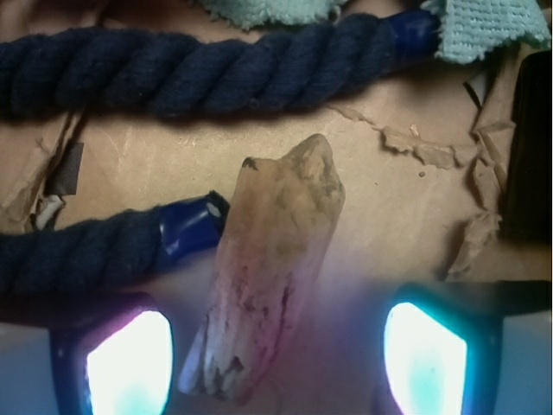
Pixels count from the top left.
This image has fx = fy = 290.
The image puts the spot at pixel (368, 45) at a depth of 61 millimeters.
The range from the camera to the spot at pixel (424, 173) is 74 millimeters.
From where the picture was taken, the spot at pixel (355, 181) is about 74 millimeters away.
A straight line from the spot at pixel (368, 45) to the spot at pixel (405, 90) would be 20 millimeters long.
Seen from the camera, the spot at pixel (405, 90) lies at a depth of 73 millimeters.
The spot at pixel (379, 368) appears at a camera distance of 75 millimeters.
